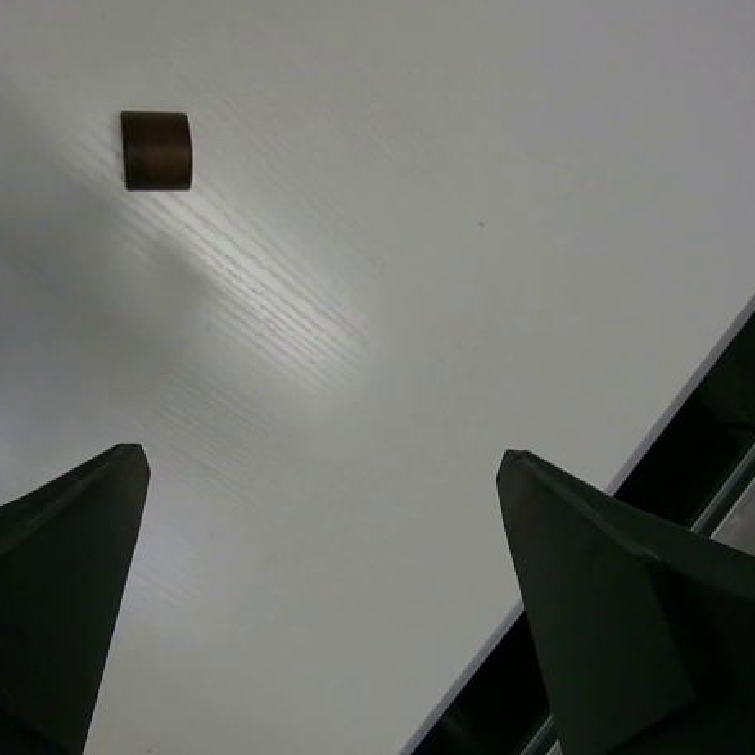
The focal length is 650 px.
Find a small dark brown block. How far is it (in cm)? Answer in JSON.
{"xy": [156, 140], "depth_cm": 28.6}
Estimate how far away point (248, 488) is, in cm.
35.8
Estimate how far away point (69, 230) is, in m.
0.297
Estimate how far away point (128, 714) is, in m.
0.367
